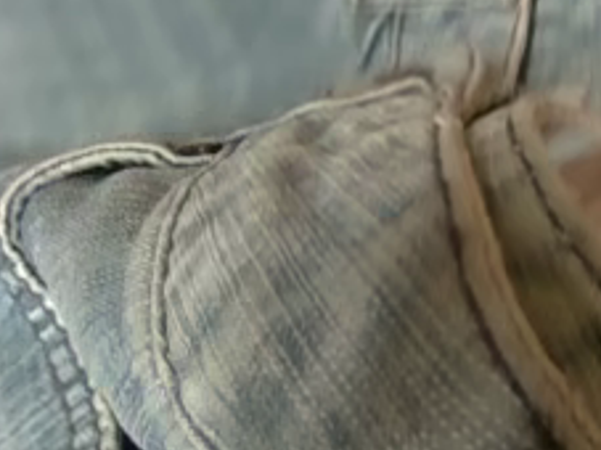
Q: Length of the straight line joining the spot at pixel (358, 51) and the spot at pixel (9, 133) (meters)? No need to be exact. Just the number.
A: 0.14
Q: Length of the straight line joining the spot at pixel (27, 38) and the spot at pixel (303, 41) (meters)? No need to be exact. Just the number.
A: 0.10
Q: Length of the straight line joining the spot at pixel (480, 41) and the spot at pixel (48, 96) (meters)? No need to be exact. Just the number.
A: 0.16
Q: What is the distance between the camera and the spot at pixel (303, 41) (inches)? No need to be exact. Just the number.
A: 12
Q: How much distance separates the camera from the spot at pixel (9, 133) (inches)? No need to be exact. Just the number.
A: 13
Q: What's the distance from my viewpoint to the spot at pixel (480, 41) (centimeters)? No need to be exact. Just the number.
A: 27
